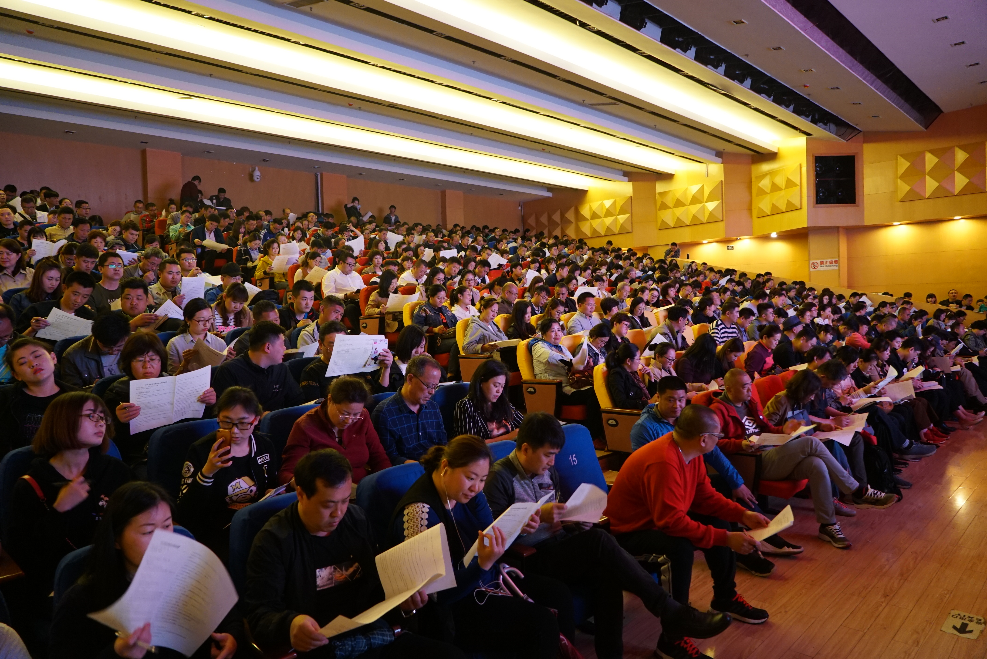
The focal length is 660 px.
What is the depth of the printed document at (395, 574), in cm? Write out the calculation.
Edge pixels: (320, 629), (453, 571)
Actual size ~ 43.0 cm
Apparent size = sqrt((453 - 320)**2 + (629 - 571)**2) = 145 px
Distance = focal length * actual size / apparent size = 660 * 43.0 / 145 = 195.7 cm
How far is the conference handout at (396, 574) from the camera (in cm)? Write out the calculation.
Edge pixels: (320, 630), (454, 572)
Actual size ~ 43.1 cm
Apparent size = sqrt((454 - 320)**2 + (630 - 572)**2) = 146 px
Distance = focal length * actual size / apparent size = 660 * 43.1 / 146 = 194.8 cm
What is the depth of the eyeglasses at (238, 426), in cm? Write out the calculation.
Edge pixels: (217, 423), (254, 424)
Actual size ~ 14.6 cm
Apparent size = sqrt((254 - 217)**2 + (424 - 423)**2) = 37 px
Distance = focal length * actual size / apparent size = 660 * 14.6 / 37 = 260.4 cm
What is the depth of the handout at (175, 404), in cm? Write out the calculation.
Edge pixels: (130, 401), (209, 386)
Actual size ~ 36.8 cm
Apparent size = sqrt((209 - 130)**2 + (401 - 386)**2) = 80 px
Distance = focal length * actual size / apparent size = 660 * 36.8 / 80 = 303.6 cm
